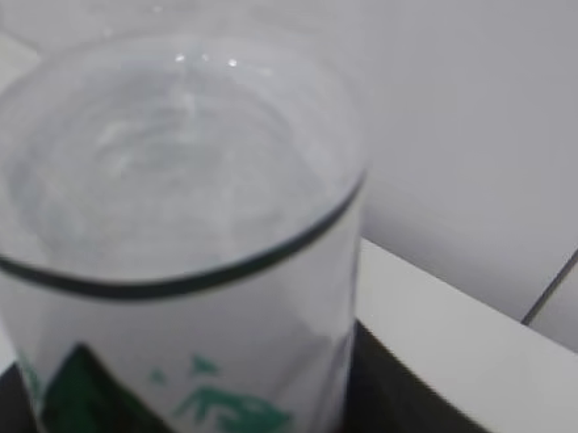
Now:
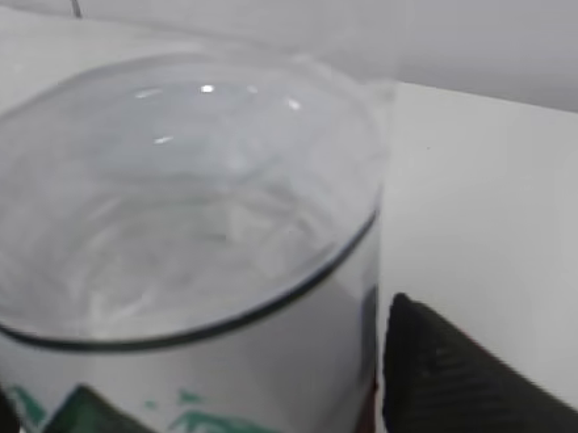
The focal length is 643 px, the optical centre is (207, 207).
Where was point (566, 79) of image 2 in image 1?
[406, 231]
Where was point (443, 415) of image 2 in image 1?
on the gripper
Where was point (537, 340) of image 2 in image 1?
out of view
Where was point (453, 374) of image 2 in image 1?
on the gripper
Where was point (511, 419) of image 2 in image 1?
on the gripper
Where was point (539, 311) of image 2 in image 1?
out of view
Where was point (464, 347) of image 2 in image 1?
on the gripper
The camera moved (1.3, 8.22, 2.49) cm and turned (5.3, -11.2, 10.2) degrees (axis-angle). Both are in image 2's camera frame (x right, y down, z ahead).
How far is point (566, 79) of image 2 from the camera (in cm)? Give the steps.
Match in image 1: (406, 231)
Lens distortion: small
With the camera's turn undone = (406, 231) rotated by (-5.3, 11.2, -10.2) degrees = (562, 245)
Shift in y = 245 - 79 = 166 px
Pixels from centre = 245 - 207 = 38 px
Depth = (focal length · move down - pixels from centre · move ahead) / shift = (643 · 8.22 - 38 · 2.49) / 166 = (5285.46 - 94.62) / 166 = 5190.84 / 166 = 31.3 cm
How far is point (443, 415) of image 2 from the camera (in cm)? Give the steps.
Match in image 1: it moves with the camera, so can't triangulate
Estimated depth ≈ 9.4 cm
